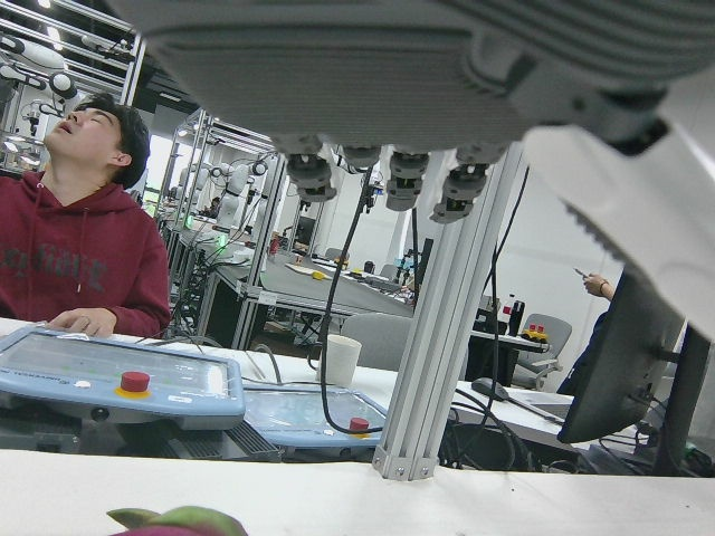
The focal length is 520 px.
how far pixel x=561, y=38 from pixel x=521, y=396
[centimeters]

132.6 centimeters

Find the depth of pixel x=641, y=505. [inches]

27.2 inches

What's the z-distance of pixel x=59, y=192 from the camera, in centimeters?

116.5 centimeters

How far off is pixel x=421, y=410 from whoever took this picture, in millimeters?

584 millimeters

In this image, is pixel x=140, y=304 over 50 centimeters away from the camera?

yes

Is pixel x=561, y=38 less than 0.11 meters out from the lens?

yes

